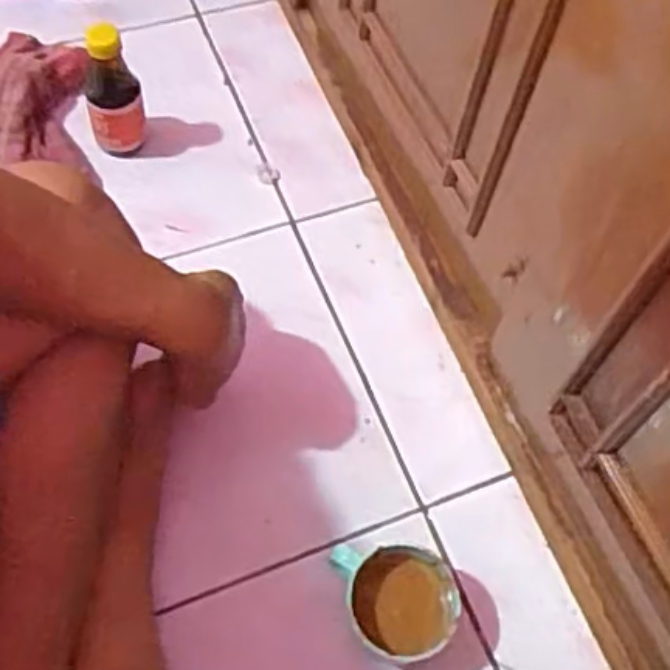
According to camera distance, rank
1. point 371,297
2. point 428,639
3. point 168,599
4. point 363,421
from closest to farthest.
point 428,639 → point 168,599 → point 363,421 → point 371,297

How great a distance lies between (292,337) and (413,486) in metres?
0.174

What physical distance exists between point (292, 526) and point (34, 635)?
8.86 inches

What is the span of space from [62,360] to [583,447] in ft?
1.204

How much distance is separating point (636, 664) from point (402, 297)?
36.8cm

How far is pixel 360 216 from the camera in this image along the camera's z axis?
88.9cm

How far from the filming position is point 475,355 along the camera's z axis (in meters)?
0.790

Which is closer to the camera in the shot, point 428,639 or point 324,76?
point 428,639

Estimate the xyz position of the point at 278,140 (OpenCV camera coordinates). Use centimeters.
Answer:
(-6.4, -22.0, 97.7)

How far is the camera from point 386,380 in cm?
81.8

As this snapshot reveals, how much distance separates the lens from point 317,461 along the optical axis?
757 mm

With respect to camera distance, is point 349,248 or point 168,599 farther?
point 349,248

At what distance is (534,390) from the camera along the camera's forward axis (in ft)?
2.510

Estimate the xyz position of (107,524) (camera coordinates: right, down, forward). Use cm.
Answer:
(-15.4, 12.8, 60.5)

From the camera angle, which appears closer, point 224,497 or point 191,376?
point 191,376

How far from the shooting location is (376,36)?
0.817 meters

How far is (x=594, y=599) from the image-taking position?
69.8 centimetres

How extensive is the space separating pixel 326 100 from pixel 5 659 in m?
0.639

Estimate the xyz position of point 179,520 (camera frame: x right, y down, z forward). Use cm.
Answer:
(-12.8, 15.2, 73.5)

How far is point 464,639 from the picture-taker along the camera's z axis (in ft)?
2.267

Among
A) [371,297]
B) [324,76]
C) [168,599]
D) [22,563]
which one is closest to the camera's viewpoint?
[22,563]

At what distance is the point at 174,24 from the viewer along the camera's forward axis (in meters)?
1.027

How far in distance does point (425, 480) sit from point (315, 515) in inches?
4.06
